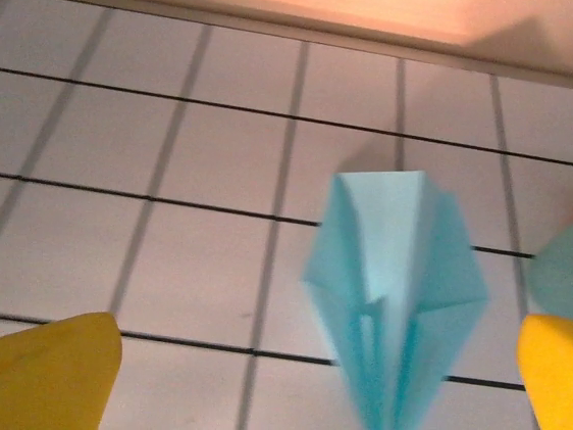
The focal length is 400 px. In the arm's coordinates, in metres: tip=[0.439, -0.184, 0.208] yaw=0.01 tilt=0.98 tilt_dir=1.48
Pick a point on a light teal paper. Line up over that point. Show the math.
Light teal paper: pixel (394, 281)
Where the gripper would land: (270, 384)
Offset right in the picture ≈ 0.078 m
Offset up in the picture ≈ 0.061 m
Picture right, in the arm's axes = (cos(yaw), sin(yaw)) = (cos(0.01), sin(0.01)) = (1.000, 0.010)
Picture up, in the arm's axes = (-sin(yaw), cos(yaw)) = (-0.010, 1.000)
Move = offset right * picture right + offset up * picture up = 0.078 * (1.000, 0.010) + 0.061 * (-0.010, 1.000) = (0.077, 0.062) m
Target = tip + move = (0.439, -0.184) + (0.077, 0.062) = (0.516, -0.122) m
Length of the move = sqrt(0.077^2 + 0.062^2) = 0.099 m
Lined up to begin with (within 0.02 m)? 0.099 >= 0.02, so no
